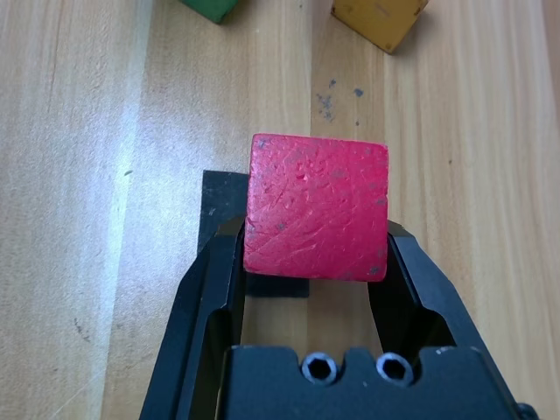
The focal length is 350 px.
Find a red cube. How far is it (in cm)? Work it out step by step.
Location: (315, 207)
Opposite edges: (313, 279), (321, 138)
Span in the image = sqrt((321 - 313)^2 + (279 - 138)^2) = 141 px
Physical span: about 4.2 cm
Distance = focal length * physical span / span in the image = 350 * 4.2 / 141 = 10.4 cm
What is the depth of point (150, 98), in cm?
15.9
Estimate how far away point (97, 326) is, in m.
0.14
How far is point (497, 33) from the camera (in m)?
0.20
